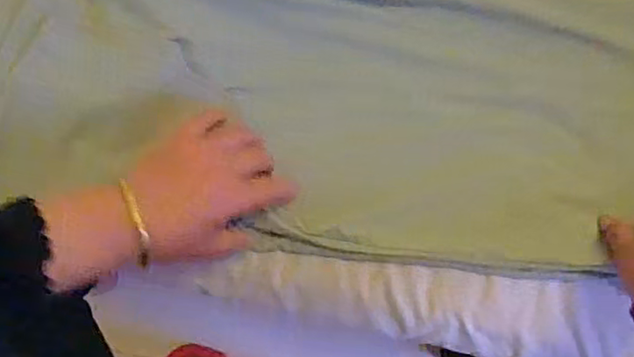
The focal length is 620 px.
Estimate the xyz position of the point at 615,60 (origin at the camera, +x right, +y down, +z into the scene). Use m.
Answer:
(0.242, -0.096, 0.511)

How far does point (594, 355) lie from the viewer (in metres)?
0.51

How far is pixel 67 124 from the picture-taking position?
0.49 meters

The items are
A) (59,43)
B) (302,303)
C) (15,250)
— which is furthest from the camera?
(302,303)

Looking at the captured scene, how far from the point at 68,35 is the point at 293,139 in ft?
0.64

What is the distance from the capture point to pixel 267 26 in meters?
0.51

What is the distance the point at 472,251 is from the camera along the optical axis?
0.51 metres

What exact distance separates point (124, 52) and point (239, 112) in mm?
102

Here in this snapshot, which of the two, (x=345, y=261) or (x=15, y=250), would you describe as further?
(x=345, y=261)

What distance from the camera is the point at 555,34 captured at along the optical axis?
1.724 feet

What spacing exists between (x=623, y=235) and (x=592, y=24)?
0.568ft

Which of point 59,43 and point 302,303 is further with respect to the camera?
point 302,303

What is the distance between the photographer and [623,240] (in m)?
0.49

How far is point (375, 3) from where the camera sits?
532mm

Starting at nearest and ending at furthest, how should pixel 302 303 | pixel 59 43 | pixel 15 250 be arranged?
1. pixel 15 250
2. pixel 59 43
3. pixel 302 303

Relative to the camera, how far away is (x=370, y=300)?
0.52 meters

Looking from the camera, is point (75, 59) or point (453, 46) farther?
point (453, 46)

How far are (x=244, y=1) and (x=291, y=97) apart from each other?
0.09 metres

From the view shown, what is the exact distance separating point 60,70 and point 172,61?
0.09 m

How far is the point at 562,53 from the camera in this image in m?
0.53

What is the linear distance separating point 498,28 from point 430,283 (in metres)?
0.22

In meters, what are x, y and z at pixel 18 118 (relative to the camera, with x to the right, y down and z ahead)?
(-0.229, -0.045, 0.471)

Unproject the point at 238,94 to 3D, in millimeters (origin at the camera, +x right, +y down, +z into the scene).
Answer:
(-65, -69, 515)
